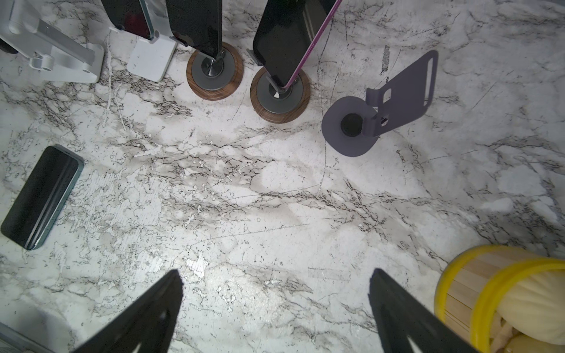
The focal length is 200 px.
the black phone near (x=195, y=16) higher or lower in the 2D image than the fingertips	Higher.
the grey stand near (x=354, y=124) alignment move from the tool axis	0.121 m right, 0.012 m up.
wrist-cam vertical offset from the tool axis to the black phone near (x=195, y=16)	0.132 m up.
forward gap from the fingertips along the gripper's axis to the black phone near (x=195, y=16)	0.214 m.
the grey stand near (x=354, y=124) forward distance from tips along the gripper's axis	0.225 m.
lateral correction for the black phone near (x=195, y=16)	0.087 m left.
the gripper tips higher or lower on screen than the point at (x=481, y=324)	Higher.
